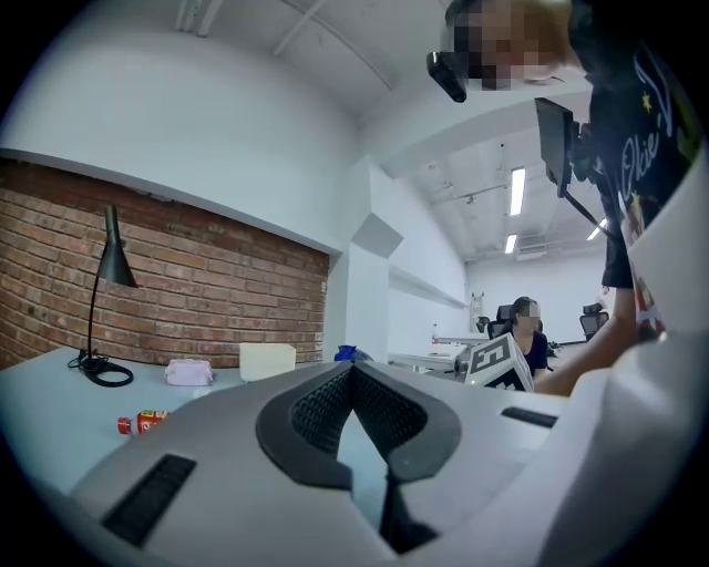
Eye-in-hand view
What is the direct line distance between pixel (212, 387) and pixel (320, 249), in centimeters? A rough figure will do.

That's roughly 81 cm.

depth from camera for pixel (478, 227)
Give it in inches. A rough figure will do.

I'd say 129 in.

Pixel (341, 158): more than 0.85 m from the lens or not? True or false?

True

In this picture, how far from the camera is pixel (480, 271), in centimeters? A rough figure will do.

It's roughly 436 cm from the lens.

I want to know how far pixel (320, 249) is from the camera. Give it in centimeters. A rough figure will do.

Its depth is about 95 cm.

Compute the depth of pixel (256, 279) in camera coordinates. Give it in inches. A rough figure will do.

It's roughly 29 in from the lens.

